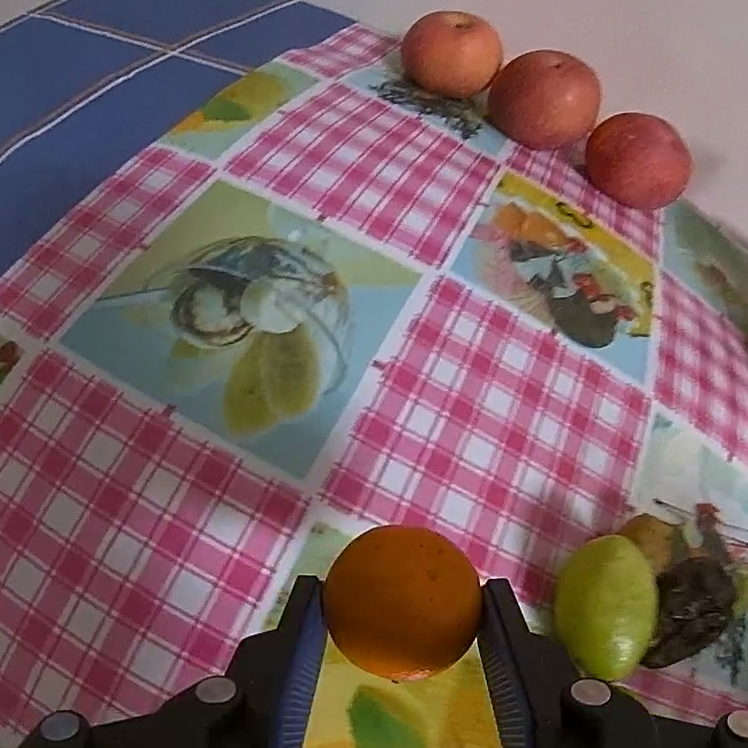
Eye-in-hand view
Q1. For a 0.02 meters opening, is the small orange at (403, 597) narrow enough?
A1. No.

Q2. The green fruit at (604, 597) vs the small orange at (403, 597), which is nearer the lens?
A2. The small orange.

